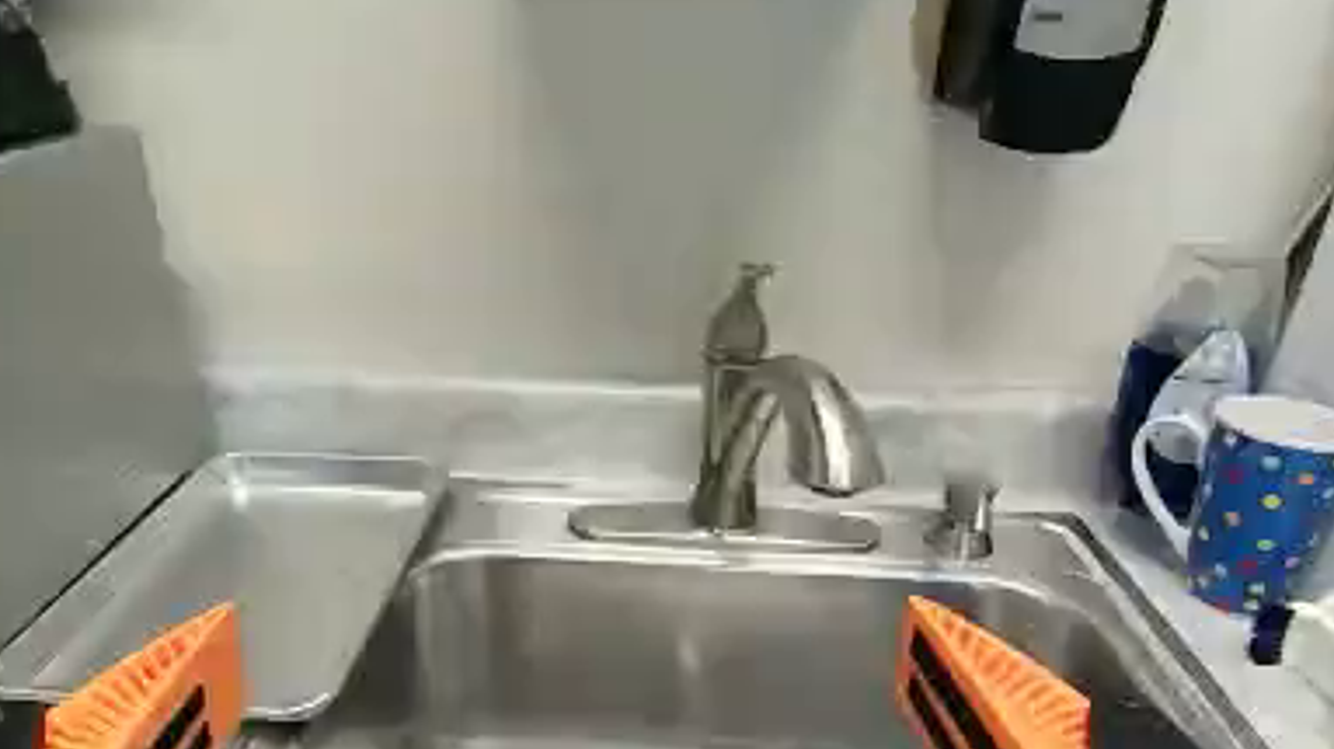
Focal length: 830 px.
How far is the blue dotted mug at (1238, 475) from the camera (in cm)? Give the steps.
True size ≈ 14.0 cm
Edges: (1188, 577), (1276, 400)
Size in the image = √((1276 − 1188)² + (577 − 400)²) = 198 px
Depth = focal length × true size / size in the image = 830 × 14.0 / 198 = 58.7 cm
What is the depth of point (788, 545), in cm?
68.9
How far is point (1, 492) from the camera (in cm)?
53.4
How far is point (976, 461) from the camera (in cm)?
74.8
